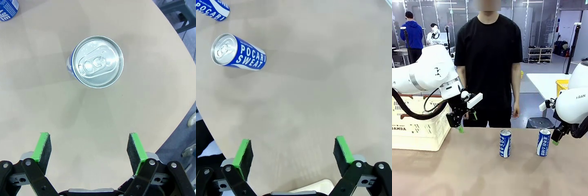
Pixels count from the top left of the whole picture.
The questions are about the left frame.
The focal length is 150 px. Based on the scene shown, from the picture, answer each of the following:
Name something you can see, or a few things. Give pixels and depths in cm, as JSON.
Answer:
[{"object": "upright can", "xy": [97, 62], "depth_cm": 14.0}]

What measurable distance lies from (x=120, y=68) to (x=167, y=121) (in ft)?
0.867

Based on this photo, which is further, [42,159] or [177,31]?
[177,31]

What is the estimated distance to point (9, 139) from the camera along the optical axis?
0.838 ft

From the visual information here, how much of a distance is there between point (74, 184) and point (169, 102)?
1.007 ft

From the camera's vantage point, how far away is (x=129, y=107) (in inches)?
12.07

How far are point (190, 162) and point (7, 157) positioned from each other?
96.46 inches

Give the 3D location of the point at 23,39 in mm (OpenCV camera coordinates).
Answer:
(-132, -107, 226)

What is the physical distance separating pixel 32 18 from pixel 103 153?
31.3 cm

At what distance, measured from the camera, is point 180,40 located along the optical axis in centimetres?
30.6

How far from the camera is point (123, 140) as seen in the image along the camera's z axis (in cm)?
32.1

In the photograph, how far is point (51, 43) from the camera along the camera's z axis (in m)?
0.242

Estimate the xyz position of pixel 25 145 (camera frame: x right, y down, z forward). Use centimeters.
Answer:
(-14.9, 9.8, 26.7)

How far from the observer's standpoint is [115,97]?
0.294 meters

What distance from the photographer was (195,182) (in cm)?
217.2

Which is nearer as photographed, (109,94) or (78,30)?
(78,30)

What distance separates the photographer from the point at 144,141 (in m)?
0.338

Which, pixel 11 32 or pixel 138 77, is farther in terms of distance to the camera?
pixel 138 77
